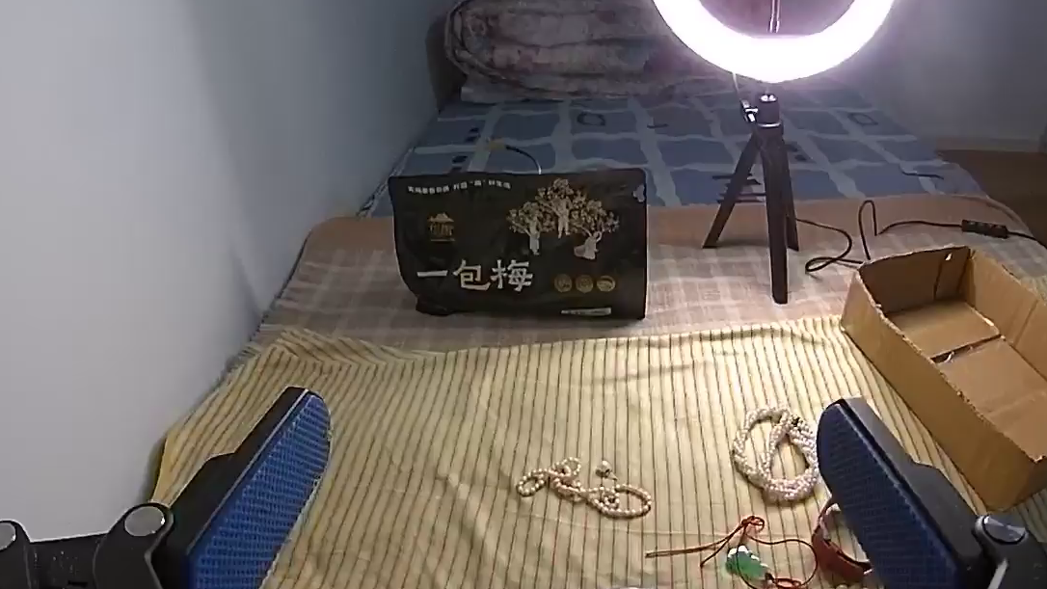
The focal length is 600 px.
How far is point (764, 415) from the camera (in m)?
0.432
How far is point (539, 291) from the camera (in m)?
0.557
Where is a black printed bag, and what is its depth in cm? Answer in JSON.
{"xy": [520, 242], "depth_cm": 54.8}
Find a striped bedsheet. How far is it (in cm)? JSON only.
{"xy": [392, 565], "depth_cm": 32.9}
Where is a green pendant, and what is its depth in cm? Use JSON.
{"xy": [744, 560], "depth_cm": 32.2}
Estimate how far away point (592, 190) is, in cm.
52.2
